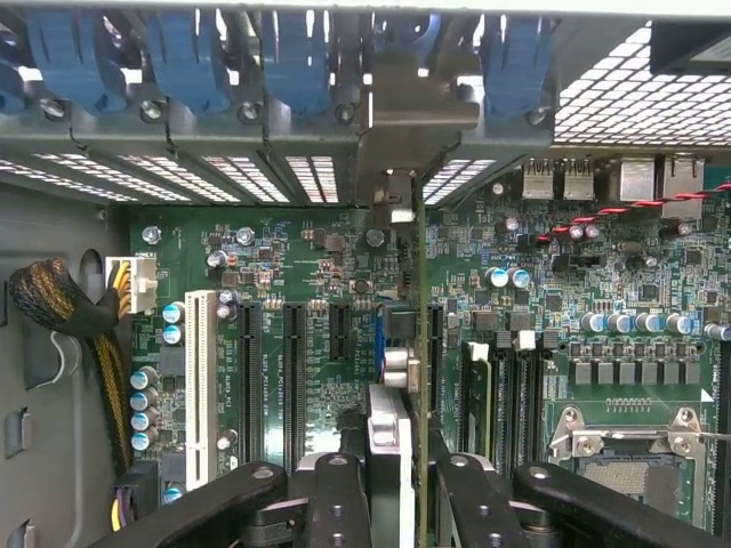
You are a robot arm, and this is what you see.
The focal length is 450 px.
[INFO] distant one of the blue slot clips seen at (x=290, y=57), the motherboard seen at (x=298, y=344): the motherboard
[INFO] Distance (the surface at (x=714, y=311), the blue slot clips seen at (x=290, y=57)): 226 millimeters
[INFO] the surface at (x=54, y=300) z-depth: 135 millimeters
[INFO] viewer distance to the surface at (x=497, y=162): 114 millimeters
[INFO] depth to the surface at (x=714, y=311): 209 millimeters
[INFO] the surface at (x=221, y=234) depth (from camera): 202 millimeters
